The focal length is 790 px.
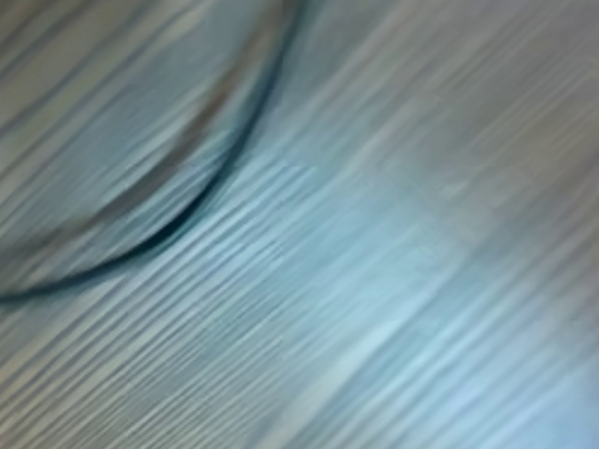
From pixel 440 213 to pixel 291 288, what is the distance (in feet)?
0.15

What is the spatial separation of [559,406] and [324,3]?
0.568 ft

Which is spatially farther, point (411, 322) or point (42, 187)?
point (411, 322)

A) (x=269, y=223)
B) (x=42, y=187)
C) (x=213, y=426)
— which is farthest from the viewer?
(x=213, y=426)

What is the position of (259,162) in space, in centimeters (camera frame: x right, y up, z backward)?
(-1.1, 1.6, -20.9)

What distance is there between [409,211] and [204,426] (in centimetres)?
8.9

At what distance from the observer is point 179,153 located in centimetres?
19.9

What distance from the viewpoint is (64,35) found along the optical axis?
175 millimetres

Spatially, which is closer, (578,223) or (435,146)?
(435,146)

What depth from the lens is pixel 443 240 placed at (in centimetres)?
24.2

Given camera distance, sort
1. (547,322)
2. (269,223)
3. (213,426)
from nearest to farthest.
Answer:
(269,223)
(213,426)
(547,322)

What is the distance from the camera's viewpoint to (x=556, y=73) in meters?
0.23

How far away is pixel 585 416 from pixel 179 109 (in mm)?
193

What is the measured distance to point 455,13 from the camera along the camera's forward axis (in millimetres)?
210

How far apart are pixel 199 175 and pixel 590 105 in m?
0.11

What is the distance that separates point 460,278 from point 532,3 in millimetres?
79

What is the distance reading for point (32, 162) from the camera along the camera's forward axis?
185 millimetres

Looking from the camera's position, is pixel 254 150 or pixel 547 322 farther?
pixel 547 322

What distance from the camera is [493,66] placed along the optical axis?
0.22m

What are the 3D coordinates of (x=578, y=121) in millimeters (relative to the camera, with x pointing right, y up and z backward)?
(74, 27, -240)

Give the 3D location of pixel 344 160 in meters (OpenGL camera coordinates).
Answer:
(0.011, 0.017, -0.218)

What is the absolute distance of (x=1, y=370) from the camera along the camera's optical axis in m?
0.21

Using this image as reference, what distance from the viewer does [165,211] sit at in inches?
8.05
